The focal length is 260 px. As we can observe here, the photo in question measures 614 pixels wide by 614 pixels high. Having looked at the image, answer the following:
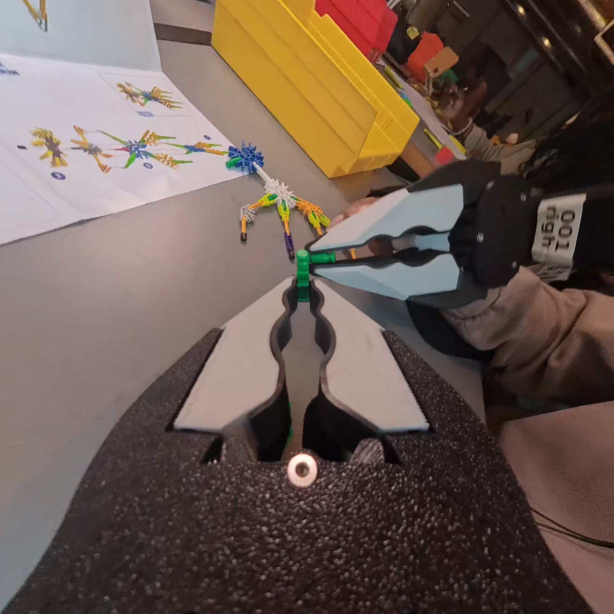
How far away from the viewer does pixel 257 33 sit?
0.329 meters

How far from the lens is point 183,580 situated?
39mm

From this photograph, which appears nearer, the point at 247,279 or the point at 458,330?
the point at 247,279

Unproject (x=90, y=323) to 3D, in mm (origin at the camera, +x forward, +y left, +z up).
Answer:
(138, 116, -9)

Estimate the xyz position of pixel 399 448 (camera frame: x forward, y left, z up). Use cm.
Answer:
(6.0, -2.1, -3.3)

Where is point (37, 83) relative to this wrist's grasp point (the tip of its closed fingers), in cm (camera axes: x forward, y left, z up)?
(3.8, 20.0, 15.1)

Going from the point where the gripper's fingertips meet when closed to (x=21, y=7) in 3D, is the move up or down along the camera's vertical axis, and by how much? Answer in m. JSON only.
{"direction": "up", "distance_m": 0.200}

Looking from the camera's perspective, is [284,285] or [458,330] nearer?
[284,285]

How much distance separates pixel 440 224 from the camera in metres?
0.156

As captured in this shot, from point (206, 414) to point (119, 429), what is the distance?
21 millimetres

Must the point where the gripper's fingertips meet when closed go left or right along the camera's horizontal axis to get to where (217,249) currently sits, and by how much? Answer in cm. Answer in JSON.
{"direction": "left", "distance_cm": 7.2}

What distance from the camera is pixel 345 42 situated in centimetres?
44.3

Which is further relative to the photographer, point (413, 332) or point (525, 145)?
point (525, 145)

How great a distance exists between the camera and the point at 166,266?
17.7cm

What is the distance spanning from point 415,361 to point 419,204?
10.4 cm

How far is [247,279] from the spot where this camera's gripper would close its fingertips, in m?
0.075

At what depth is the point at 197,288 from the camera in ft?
0.596

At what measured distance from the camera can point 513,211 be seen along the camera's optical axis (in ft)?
0.555

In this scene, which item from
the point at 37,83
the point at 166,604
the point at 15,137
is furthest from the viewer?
the point at 37,83

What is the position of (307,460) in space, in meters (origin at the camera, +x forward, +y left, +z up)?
(0.054, 0.000, -0.032)

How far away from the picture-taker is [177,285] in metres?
0.175

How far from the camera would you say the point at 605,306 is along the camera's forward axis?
0.981ft

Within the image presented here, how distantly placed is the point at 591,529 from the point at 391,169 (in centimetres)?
60.2

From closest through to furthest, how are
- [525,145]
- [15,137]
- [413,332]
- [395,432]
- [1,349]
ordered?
[395,432], [1,349], [15,137], [413,332], [525,145]

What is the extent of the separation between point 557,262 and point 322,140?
305 millimetres

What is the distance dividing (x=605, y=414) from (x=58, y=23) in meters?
0.571

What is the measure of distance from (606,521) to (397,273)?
24.6 centimetres
